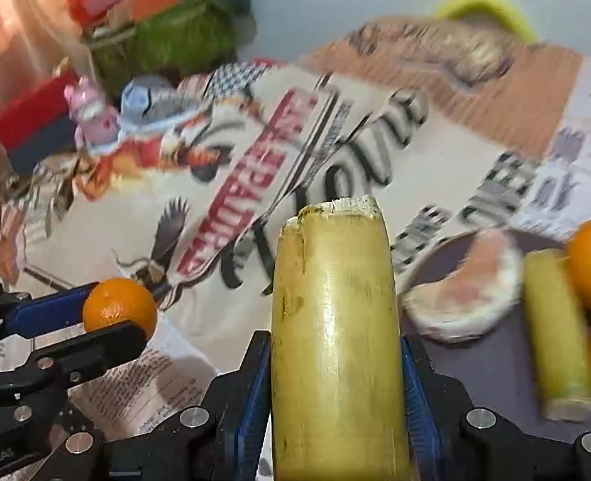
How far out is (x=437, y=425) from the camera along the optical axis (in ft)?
0.242

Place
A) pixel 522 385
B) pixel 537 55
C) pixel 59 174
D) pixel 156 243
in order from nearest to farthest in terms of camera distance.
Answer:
pixel 522 385 → pixel 156 243 → pixel 537 55 → pixel 59 174

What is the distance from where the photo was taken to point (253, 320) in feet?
0.888

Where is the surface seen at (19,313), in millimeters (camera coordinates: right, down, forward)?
(-135, 34, 152)

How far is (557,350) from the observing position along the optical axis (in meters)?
0.174

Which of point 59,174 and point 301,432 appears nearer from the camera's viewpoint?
point 301,432

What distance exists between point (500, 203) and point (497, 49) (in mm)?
281

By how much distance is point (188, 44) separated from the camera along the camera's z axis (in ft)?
4.352

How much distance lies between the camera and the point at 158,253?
32.3 cm

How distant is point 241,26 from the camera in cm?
147.4

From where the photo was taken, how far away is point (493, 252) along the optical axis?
0.791 feet

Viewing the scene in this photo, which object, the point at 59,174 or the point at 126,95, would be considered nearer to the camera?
the point at 126,95

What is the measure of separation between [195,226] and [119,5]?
128.0cm

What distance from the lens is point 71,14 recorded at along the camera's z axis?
3.997 feet

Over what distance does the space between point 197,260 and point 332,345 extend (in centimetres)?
24.8

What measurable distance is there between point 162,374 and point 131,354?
9.7 centimetres

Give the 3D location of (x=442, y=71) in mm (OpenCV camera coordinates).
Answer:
(168, -201, 404)

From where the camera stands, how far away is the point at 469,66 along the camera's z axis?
42.1 centimetres

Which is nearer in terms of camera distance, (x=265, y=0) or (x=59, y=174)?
(x=59, y=174)

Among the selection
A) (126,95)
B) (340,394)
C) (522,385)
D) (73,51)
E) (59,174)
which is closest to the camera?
(340,394)

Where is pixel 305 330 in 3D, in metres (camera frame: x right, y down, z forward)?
(0.002, 0.023, 0.099)

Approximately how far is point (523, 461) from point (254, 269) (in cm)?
25.2

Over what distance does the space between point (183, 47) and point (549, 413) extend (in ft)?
5.023
